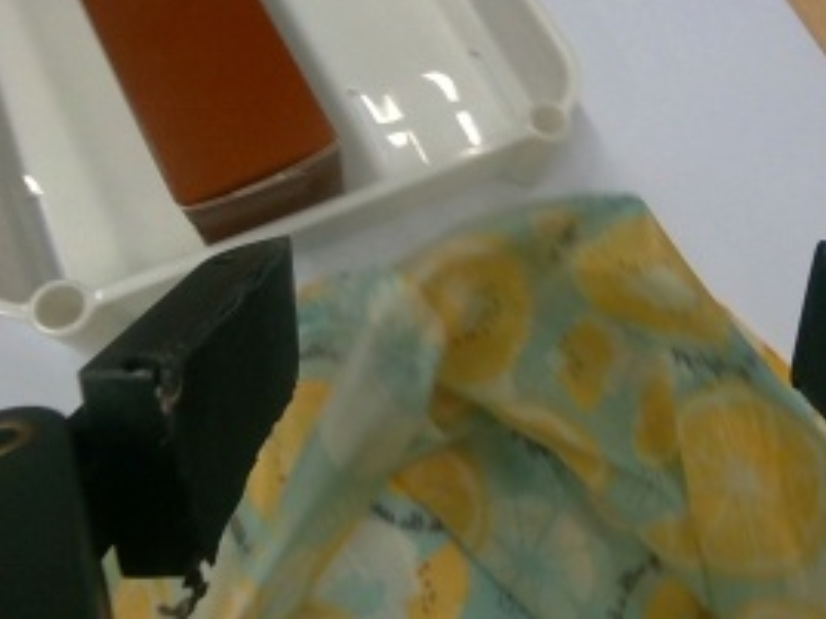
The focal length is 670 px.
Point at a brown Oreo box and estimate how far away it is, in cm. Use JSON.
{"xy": [232, 121], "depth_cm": 19.0}
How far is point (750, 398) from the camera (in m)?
0.19
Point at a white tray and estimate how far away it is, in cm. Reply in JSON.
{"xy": [423, 41], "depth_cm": 28.1}
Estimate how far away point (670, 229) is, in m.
0.28
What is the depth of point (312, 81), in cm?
26.5
